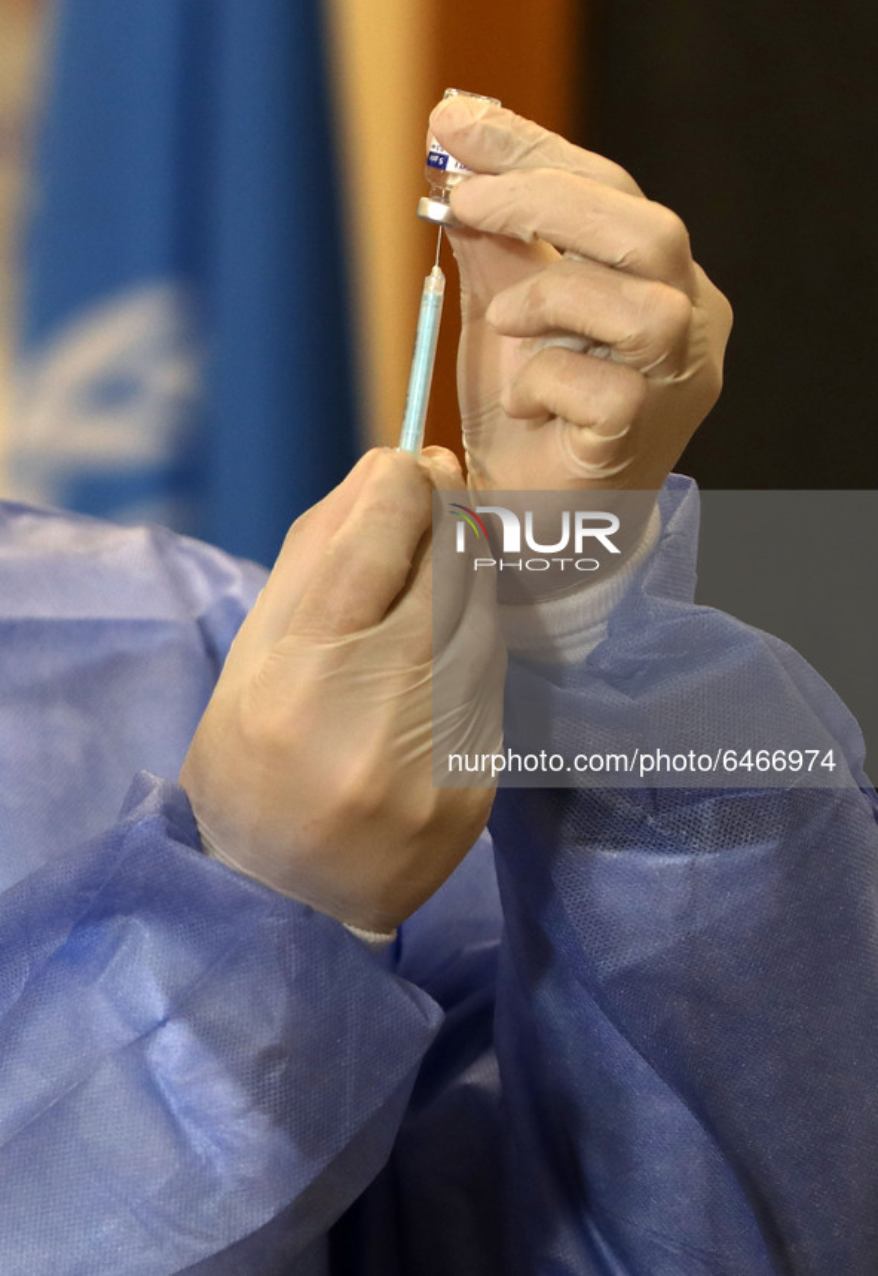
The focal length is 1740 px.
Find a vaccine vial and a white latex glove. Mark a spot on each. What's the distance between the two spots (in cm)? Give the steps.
Vaccine vial: pixel (444, 173), depth ≈ 50.6 cm
White latex glove: pixel (354, 707), depth ≈ 47.5 cm
Difference in the image plane ≈ 15.6 cm
Depth difference = 50.6 − 47.5 = 3.1 cm
Straight-line distance = √(difference in the image plane² + depth difference²) = √(15.6² + 3.1²) = 15.9 cm
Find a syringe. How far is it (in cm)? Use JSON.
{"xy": [424, 357], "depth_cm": 51.1}
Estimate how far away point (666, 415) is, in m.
0.501
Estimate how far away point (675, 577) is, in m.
0.535
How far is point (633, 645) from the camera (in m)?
0.517
